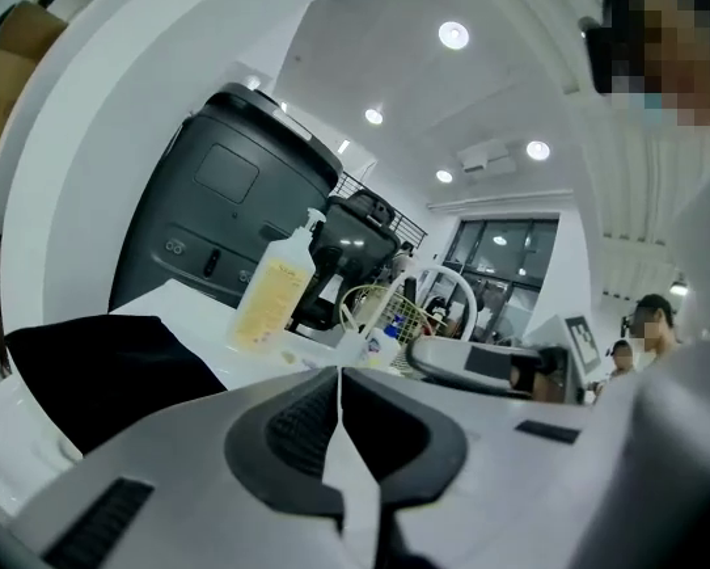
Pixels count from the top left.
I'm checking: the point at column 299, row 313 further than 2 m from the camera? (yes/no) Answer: no
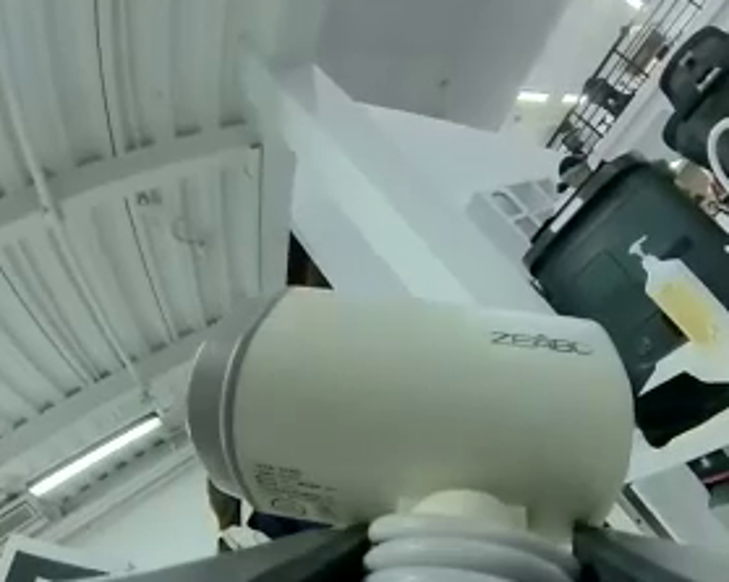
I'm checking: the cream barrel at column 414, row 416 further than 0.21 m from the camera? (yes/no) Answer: no
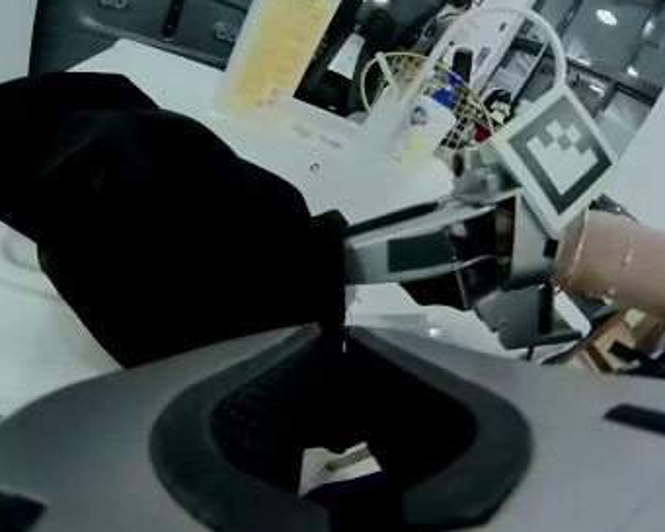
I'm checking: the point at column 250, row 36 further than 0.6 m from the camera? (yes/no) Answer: no
